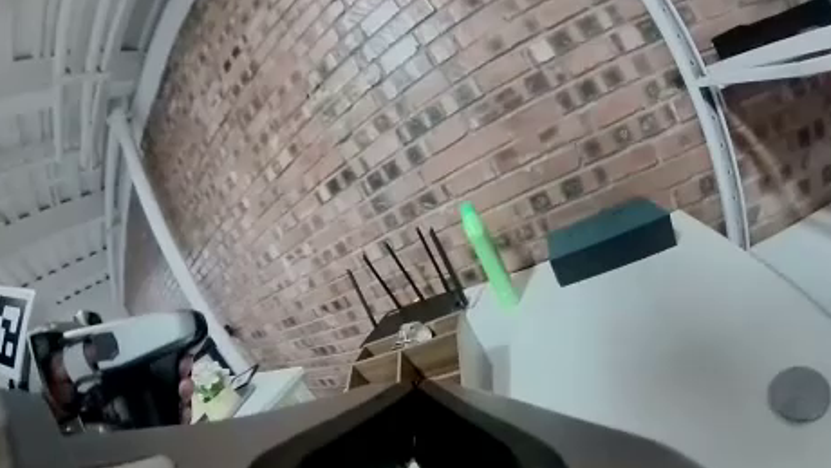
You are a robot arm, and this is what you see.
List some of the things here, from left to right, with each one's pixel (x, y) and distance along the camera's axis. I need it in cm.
- wooden box: [454, 355], 37.0 cm
- green bottle: [497, 277], 54.1 cm
- dark green box: [636, 230], 41.9 cm

